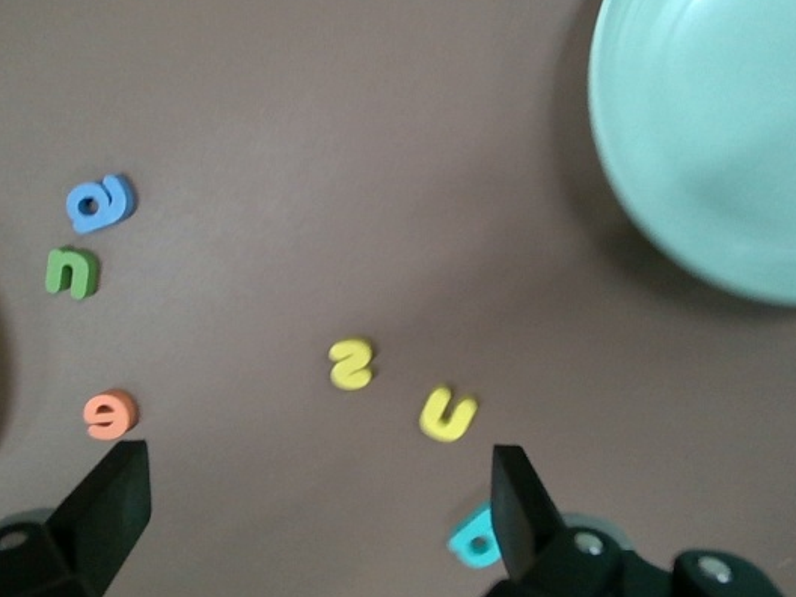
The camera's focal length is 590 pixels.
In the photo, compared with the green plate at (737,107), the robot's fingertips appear lower.
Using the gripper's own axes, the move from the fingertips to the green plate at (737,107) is 18.2 cm right, 11.0 cm up and 11.2 cm forward.
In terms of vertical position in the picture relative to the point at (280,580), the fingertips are further up.
